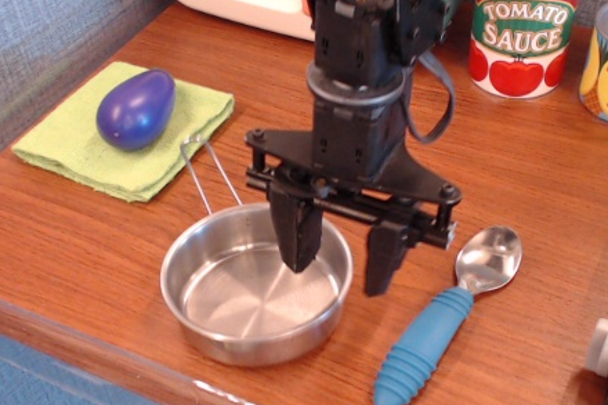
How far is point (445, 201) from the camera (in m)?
0.357
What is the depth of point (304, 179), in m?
0.393
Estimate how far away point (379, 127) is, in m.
0.352
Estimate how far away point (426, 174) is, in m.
0.370
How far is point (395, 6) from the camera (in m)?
0.308
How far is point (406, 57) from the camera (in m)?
0.329
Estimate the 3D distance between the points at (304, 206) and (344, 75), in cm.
8.3
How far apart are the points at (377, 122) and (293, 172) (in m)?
0.056
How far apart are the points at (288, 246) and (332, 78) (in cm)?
9.6
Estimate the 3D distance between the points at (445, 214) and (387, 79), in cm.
6.6
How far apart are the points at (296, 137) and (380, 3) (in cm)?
8.8
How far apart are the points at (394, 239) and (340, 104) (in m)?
0.069
